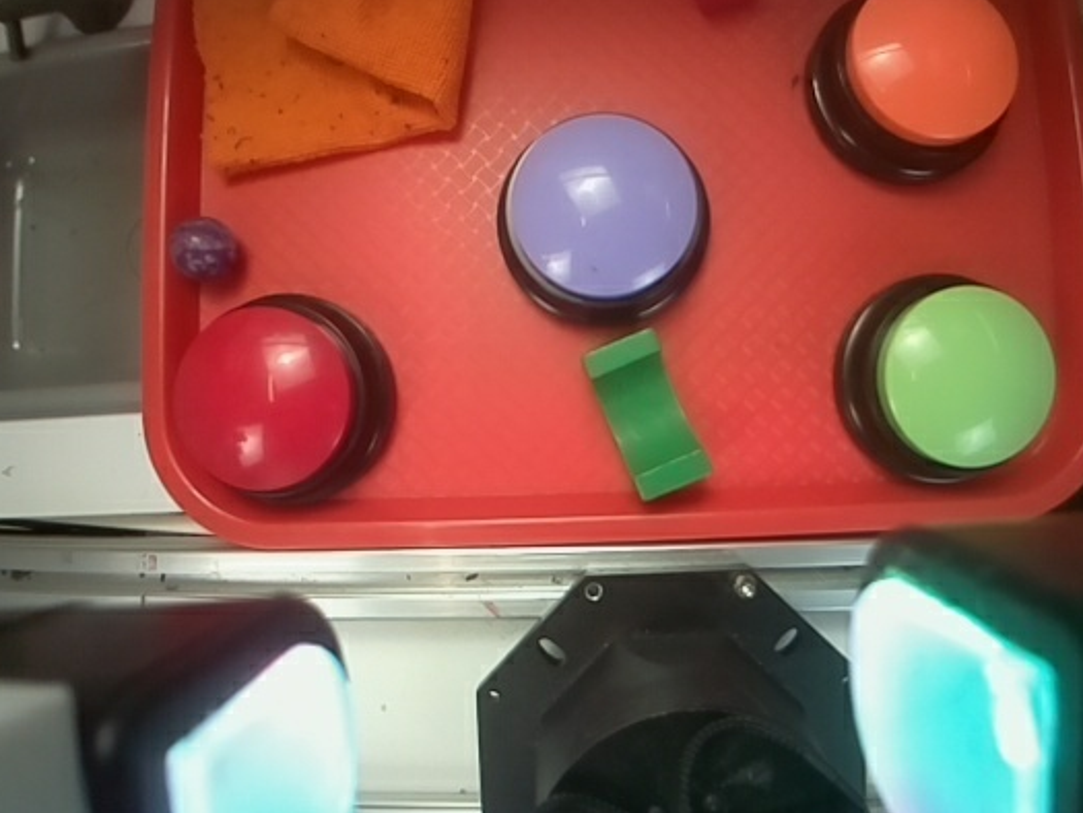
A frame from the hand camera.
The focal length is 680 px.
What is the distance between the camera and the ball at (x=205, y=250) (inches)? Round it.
I'd say 11 in.
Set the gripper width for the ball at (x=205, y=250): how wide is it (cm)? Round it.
About 3 cm.
